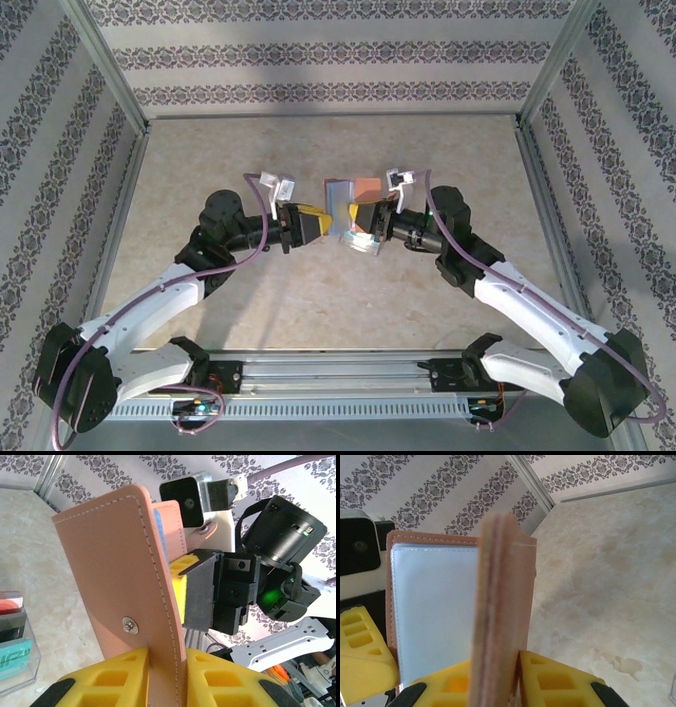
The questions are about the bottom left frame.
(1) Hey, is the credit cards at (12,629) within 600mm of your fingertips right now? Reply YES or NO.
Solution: YES.
